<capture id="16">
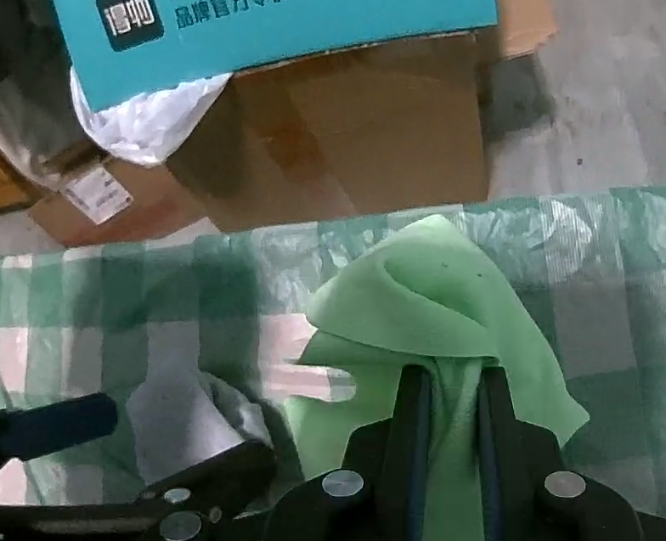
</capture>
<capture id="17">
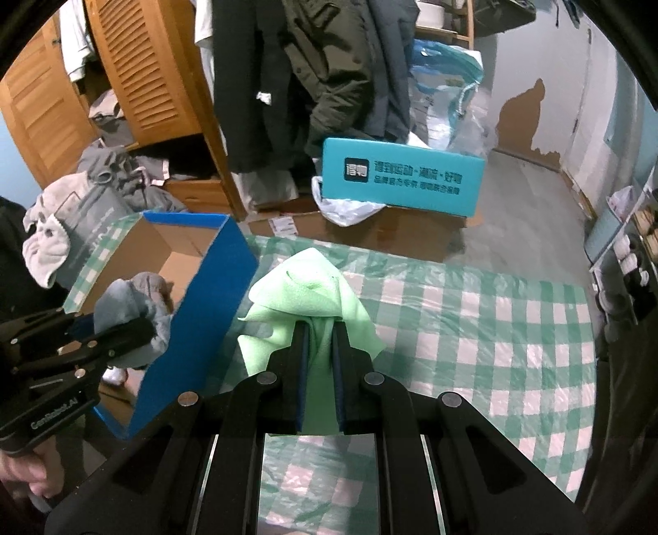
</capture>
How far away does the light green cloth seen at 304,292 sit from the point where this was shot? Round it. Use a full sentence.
From the lens, the light green cloth seen at 304,292 is about 0.12 m away.
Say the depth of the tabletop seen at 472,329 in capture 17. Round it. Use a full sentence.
From the lens, the tabletop seen at 472,329 in capture 17 is about 0.30 m away.
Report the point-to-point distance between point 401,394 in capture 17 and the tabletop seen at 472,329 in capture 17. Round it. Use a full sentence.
Point 401,394 in capture 17 and the tabletop seen at 472,329 in capture 17 sit about 0.30 m from each other.
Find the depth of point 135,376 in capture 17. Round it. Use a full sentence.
The estimated depth of point 135,376 in capture 17 from the camera is 0.31 m.
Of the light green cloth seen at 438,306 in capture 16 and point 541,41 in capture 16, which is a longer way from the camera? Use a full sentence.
Seen from the camera, of the light green cloth seen at 438,306 in capture 16 and point 541,41 in capture 16 the further one is point 541,41 in capture 16.
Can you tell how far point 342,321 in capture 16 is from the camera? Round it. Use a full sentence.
In camera coordinates, point 342,321 in capture 16 has a depth of 0.12 m.
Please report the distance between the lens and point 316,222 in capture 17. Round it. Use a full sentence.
Point 316,222 in capture 17 sits 0.76 m from the camera.
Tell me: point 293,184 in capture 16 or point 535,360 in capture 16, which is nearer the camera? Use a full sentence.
Out of point 293,184 in capture 16 and point 535,360 in capture 16, closest to the camera is point 535,360 in capture 16.
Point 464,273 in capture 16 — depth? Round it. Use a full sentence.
The camera is separated from point 464,273 in capture 16 by 0.12 m.
